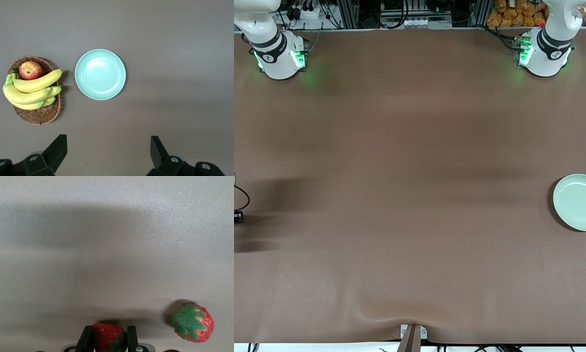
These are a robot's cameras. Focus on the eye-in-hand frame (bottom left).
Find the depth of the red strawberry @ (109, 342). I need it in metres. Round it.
approximately 0.14 metres
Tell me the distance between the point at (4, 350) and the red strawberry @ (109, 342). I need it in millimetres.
approximately 109 millimetres
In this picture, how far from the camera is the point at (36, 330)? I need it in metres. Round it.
approximately 0.16 metres
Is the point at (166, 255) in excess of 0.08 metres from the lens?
yes
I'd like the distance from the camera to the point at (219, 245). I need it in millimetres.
approximately 140 millimetres
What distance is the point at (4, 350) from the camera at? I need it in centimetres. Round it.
approximately 17 centimetres
